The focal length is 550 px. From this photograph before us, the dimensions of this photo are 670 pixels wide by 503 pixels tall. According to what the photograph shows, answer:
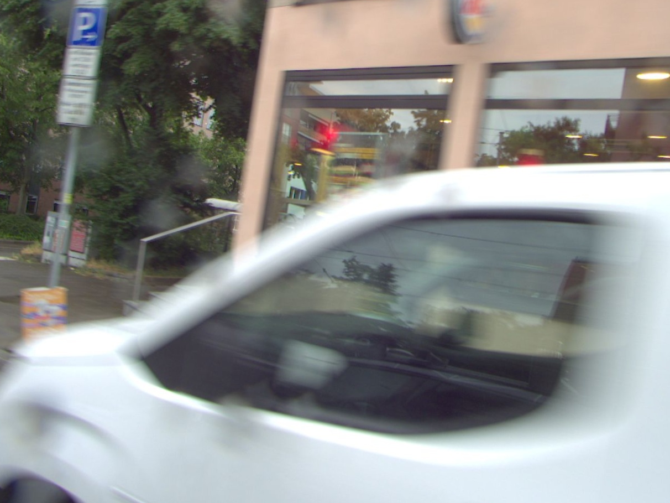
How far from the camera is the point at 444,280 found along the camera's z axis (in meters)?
1.37

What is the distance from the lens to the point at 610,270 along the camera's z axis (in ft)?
3.34

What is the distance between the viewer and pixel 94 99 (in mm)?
5883

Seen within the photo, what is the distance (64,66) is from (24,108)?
2286cm

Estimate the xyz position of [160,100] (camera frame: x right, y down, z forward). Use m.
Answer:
(-4.16, -3.48, 13.23)

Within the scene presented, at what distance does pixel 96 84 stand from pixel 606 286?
599 cm

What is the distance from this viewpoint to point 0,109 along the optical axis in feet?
80.8

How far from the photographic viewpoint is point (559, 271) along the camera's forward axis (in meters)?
1.11

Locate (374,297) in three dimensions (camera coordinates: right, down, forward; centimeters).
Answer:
(17, 18, 222)

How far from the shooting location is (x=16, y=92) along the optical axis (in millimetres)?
25699

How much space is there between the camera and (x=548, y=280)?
1.11 metres

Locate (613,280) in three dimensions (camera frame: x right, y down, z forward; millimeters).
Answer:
(548, 54, 1055)

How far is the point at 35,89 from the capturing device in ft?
82.3

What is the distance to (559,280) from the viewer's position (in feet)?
3.68
